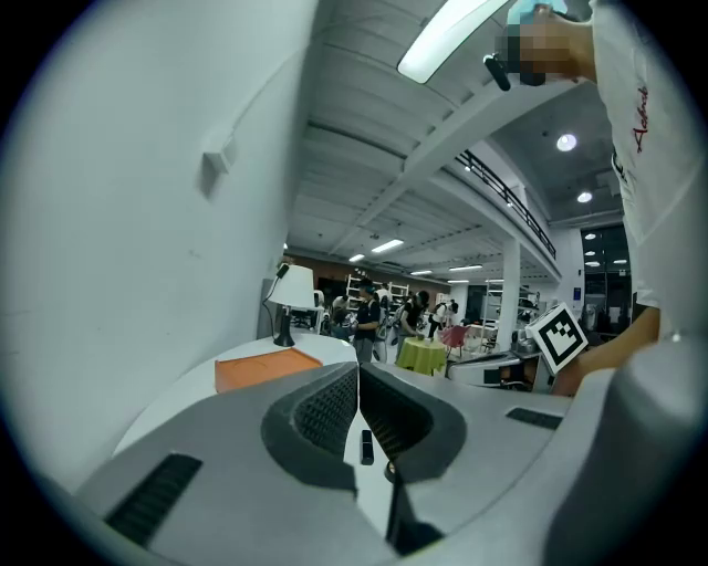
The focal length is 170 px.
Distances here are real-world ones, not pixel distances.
**How far off is the spot at pixel 277,176 from the spot at pixel 219,383? Answer in a sentence.**
It's about 114.6 cm.

**How much farther off is the spot at pixel 379,253 than the spot at pixel 335,212? Tell me briefly.**
Close to 102.1 cm.

**Does the spot at pixel 294,272 or the spot at pixel 219,383 sit farther from the camera? Answer in a sentence.**
The spot at pixel 294,272 is more distant.

**Which is nearest the camera out of the spot at pixel 464,187 and the spot at pixel 277,176? Answer in a sentence.**
Pretty sure it's the spot at pixel 277,176.

